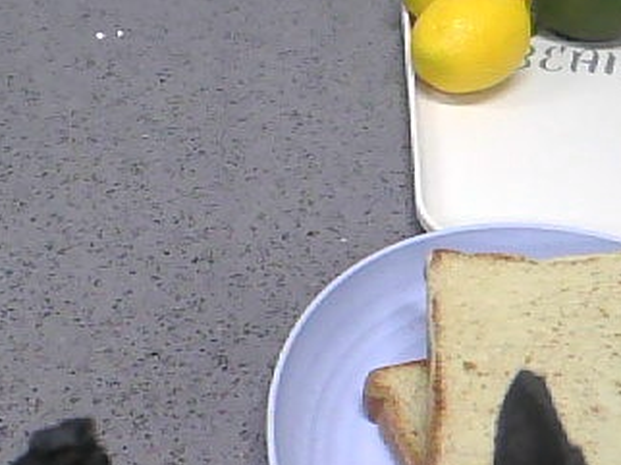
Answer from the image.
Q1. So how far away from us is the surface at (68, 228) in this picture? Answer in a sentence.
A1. The camera is 43.7 centimetres from the surface at (68, 228).

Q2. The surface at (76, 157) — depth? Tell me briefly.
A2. Around 47.8 centimetres.

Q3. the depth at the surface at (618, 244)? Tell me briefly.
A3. Approximately 40.6 centimetres.

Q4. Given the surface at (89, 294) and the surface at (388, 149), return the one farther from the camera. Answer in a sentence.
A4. The surface at (388, 149), it's more distant.

